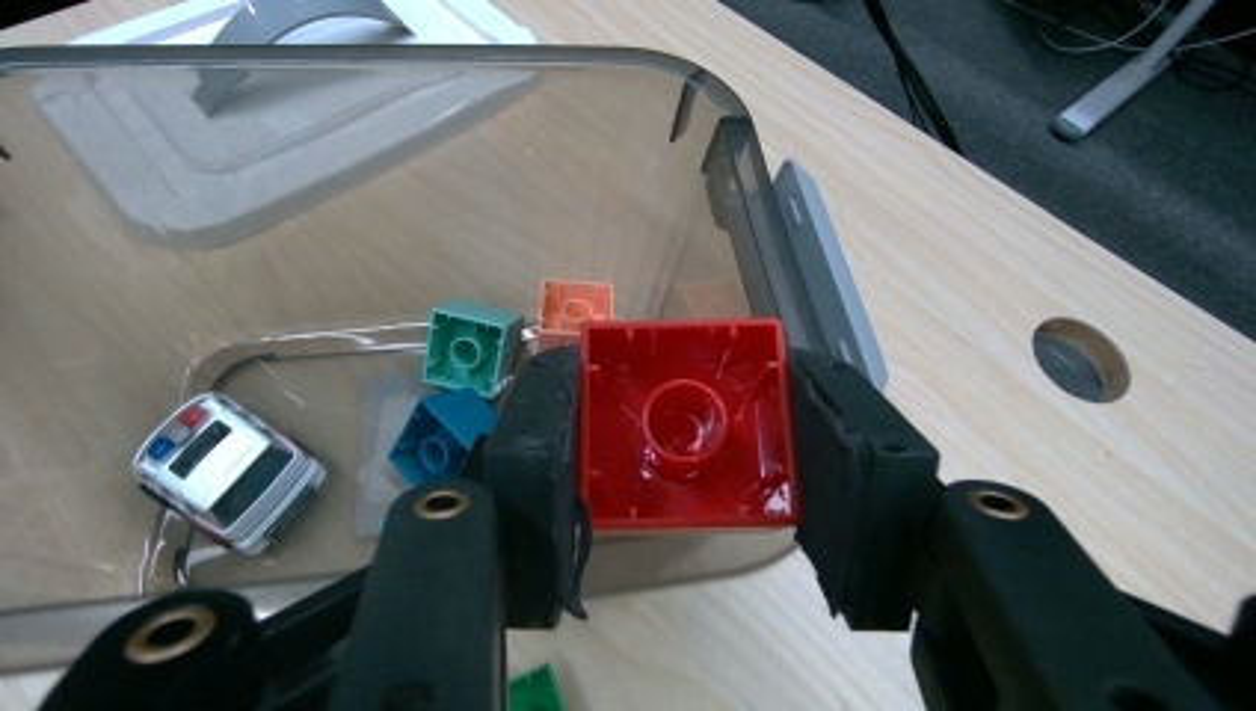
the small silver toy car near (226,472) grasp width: 5.3 cm
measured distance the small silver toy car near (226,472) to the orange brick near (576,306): 14.2 cm
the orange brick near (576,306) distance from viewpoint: 27.8 cm
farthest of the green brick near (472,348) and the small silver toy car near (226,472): the green brick
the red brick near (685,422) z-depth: 9.6 cm
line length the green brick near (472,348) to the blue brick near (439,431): 4.0 cm
